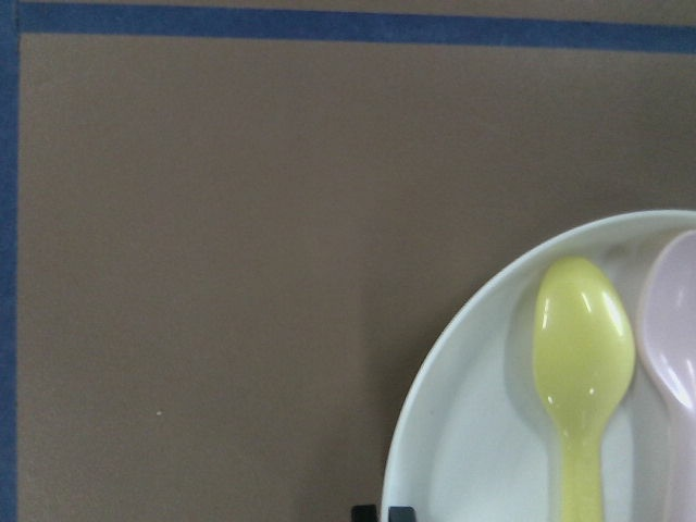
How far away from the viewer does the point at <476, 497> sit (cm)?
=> Roughly 16.2 centimetres
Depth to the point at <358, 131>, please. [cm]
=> Roughly 16.8 centimetres
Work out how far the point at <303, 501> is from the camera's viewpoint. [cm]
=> Roughly 16.8 centimetres
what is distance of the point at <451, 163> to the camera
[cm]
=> Roughly 17.1 centimetres
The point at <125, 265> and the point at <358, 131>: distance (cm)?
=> Roughly 8.8 centimetres
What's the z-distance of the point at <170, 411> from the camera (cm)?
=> Roughly 16.5 centimetres
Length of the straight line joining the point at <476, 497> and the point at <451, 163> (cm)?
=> Roughly 10.9 centimetres
